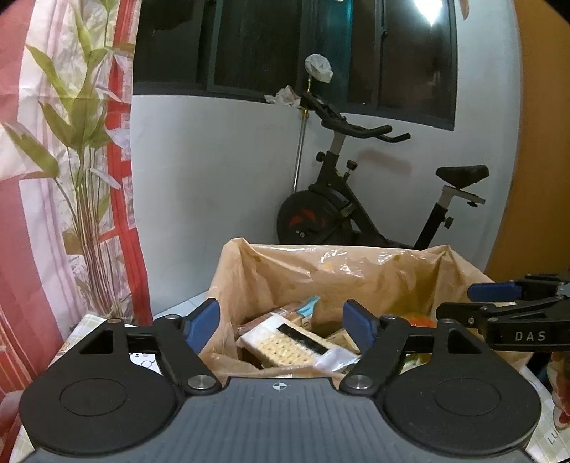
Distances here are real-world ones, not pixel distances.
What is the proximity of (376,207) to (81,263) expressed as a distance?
1371 mm

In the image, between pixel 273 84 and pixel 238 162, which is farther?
pixel 273 84

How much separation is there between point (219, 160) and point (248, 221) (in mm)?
388

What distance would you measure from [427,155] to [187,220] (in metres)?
1.20

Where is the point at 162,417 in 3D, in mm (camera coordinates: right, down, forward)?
(-26, 39, 45)

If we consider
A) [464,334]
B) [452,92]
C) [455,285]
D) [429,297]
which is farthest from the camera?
[452,92]

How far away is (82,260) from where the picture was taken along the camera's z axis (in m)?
0.45

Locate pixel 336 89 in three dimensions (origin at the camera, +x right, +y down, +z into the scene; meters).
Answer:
(0.367, -0.973, 1.491)

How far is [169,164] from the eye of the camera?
973mm

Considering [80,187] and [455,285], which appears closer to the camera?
[455,285]

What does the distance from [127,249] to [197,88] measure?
2.815 feet

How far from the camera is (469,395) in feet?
0.15

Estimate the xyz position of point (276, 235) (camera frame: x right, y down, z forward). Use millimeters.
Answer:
(-20, -35, 1645)

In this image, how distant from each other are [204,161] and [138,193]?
336 millimetres

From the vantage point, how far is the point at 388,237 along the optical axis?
138.9cm

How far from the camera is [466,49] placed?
807 millimetres

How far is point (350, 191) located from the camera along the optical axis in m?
1.22

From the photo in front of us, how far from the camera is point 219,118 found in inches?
43.27

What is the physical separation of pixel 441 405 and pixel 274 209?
1544mm

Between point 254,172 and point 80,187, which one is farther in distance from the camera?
point 254,172

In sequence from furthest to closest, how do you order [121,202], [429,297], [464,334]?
[121,202], [429,297], [464,334]

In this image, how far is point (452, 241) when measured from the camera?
1148 millimetres

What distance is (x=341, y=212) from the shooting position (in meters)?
1.23
